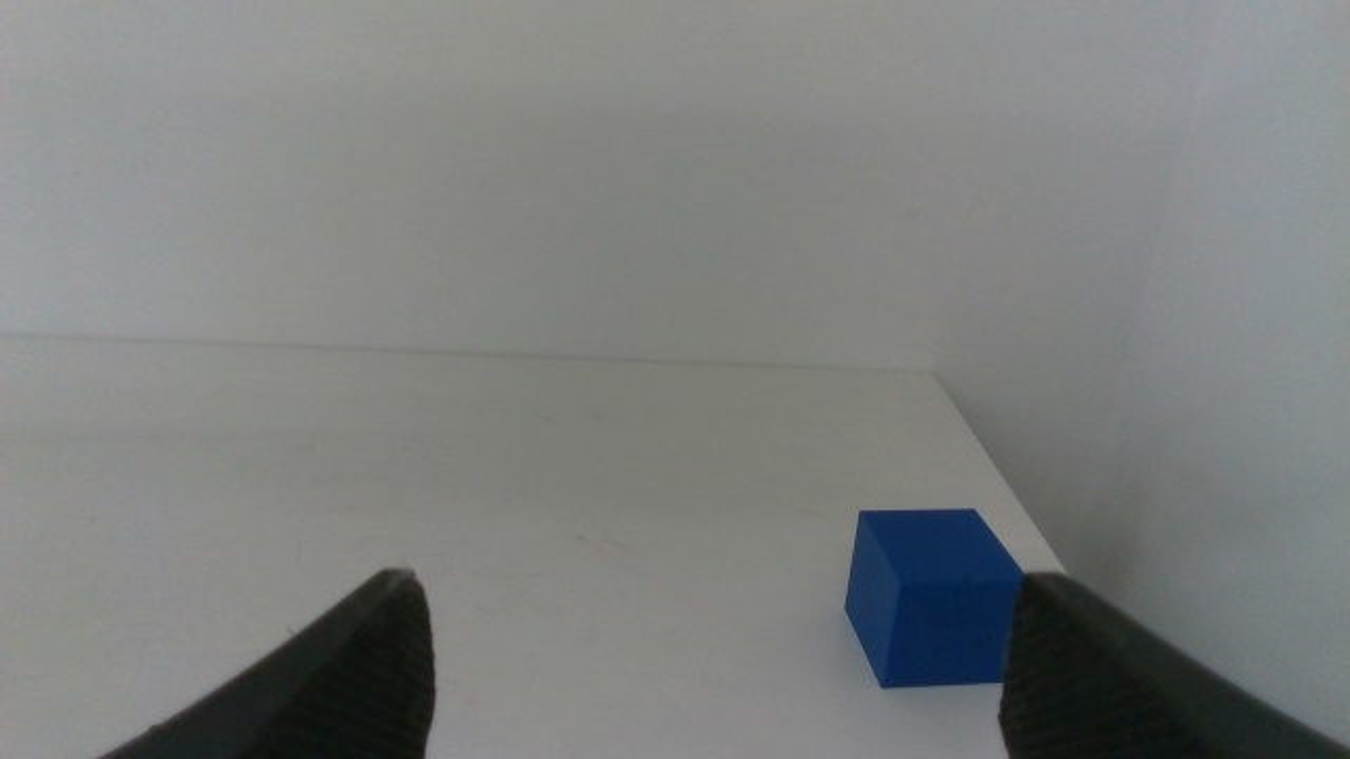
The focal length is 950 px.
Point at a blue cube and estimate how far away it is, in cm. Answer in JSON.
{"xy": [935, 576], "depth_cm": 35.8}
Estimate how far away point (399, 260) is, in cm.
64.1
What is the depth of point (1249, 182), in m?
0.55
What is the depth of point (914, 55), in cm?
59.2
